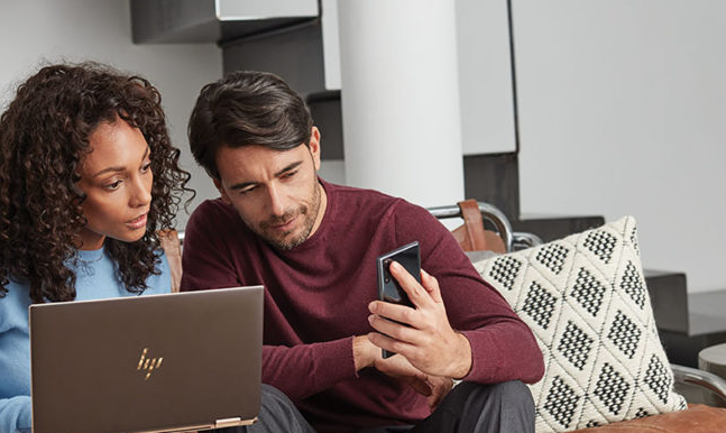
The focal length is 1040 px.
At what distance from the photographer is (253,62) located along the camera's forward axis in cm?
394

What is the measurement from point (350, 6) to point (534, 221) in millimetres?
1167

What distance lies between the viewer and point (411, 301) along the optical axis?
1621 millimetres

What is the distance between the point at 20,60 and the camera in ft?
12.7

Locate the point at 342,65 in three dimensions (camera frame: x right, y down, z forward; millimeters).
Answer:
(-61, -455, 3120)

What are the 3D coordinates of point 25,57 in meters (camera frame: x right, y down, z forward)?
(-1.27, -0.60, 3.88)

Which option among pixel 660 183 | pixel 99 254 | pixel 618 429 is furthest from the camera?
pixel 660 183

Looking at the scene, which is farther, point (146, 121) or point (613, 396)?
point (613, 396)

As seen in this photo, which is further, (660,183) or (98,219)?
(660,183)

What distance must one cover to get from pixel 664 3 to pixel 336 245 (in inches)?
119

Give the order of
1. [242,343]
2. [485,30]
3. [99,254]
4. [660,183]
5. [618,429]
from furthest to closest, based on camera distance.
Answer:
[660,183], [485,30], [618,429], [99,254], [242,343]

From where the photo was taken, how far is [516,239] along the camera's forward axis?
9.48ft

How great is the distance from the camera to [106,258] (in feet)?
5.78

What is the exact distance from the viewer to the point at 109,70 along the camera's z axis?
1.75 metres

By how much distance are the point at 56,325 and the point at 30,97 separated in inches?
18.4

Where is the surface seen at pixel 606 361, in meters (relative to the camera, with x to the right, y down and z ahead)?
(0.51, 0.31, 2.19)

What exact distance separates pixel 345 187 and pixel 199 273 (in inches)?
13.1

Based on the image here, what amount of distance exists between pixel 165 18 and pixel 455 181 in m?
1.36

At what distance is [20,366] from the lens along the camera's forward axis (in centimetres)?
160

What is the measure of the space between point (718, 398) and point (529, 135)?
2118 mm

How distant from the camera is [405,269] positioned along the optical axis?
1593mm

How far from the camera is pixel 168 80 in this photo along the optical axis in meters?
4.12
